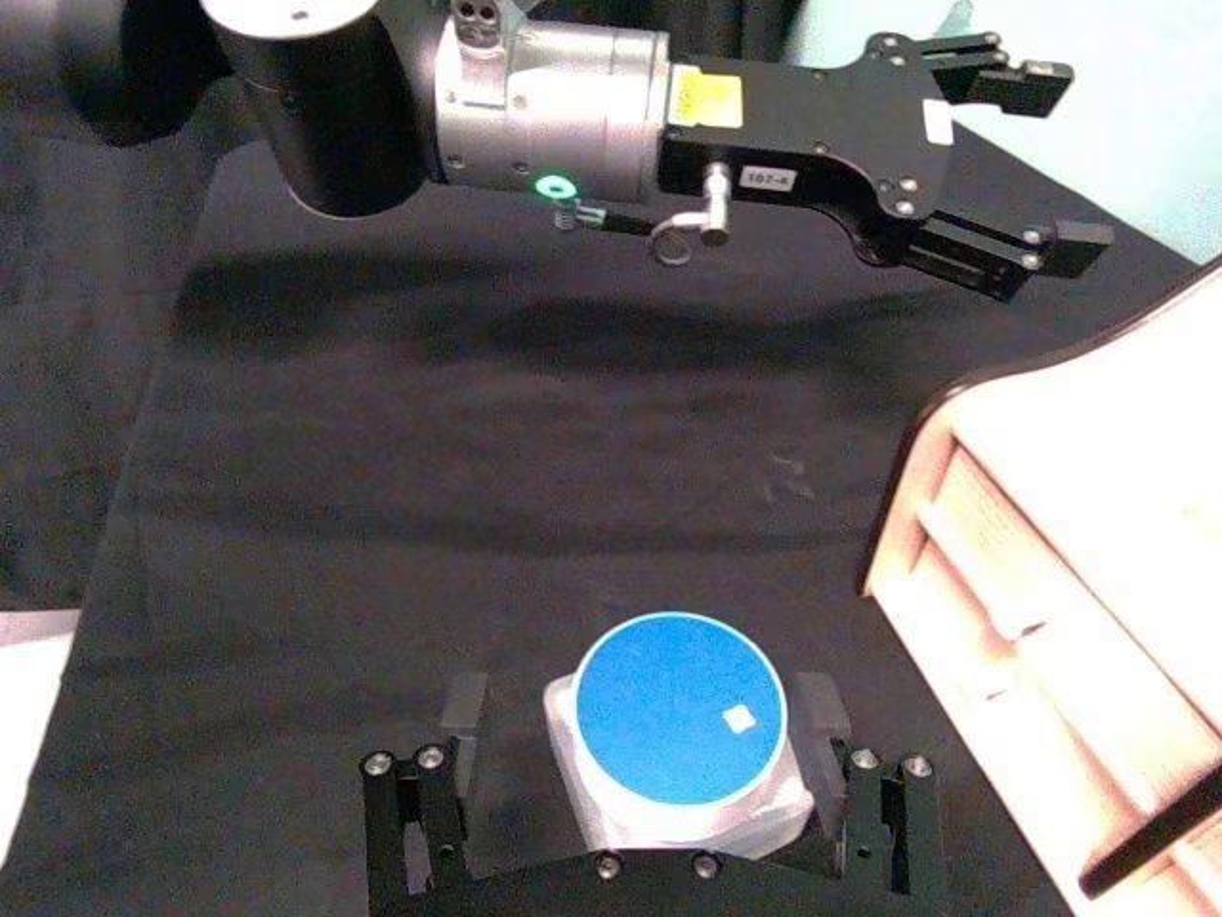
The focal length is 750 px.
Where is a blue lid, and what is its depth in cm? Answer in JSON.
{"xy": [680, 702], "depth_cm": 18.8}
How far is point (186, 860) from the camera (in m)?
0.214
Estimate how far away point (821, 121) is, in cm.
25.0
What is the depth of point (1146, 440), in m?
0.214
